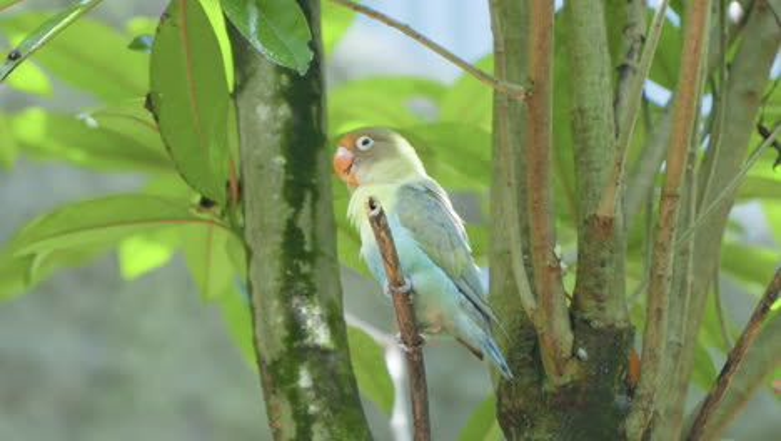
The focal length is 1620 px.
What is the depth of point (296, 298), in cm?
70.5
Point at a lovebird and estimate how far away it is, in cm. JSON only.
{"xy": [418, 238], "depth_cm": 80.5}
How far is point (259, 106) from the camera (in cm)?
74.1
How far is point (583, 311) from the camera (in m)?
0.680
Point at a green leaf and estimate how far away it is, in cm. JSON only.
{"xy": [104, 223], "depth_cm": 83.8}
